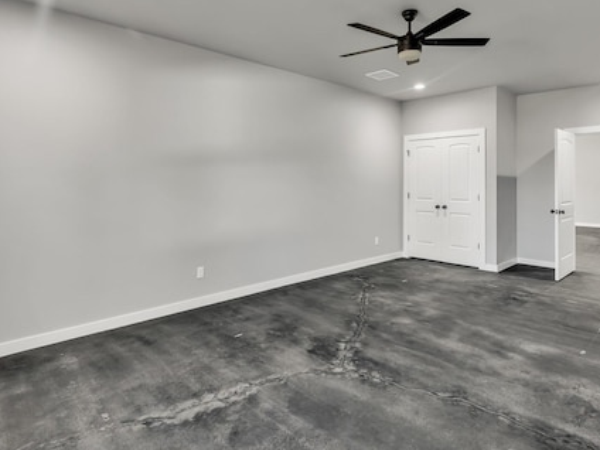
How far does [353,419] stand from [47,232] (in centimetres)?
277

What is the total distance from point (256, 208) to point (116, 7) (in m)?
2.45

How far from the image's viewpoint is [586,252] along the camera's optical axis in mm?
7412

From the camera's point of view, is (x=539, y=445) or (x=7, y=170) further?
(x=7, y=170)

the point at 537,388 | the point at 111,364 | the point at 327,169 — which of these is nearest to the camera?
the point at 537,388

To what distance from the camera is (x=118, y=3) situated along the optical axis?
316 centimetres

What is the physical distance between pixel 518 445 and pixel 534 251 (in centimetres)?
489

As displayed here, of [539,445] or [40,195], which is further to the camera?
[40,195]

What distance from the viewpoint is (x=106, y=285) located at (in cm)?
374

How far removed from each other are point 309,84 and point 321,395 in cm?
403

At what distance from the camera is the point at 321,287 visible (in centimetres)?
511

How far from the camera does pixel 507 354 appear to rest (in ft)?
10.3

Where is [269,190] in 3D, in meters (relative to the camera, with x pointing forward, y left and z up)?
(4.94, 0.36, 0.44)

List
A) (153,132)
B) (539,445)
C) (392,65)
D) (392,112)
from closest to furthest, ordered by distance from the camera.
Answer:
(539,445) < (153,132) < (392,65) < (392,112)

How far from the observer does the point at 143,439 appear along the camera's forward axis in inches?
87.8

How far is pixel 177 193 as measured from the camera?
13.6ft

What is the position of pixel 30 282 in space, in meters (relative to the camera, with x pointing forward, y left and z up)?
(3.33, 2.13, -0.44)

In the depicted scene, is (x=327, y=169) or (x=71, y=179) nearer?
(x=71, y=179)

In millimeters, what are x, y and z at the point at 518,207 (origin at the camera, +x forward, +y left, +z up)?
(6269, -3493, 295)

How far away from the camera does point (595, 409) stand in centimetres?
237

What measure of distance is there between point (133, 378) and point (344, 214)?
3750 millimetres

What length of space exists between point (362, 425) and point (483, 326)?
6.52 ft

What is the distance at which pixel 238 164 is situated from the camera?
4599 millimetres
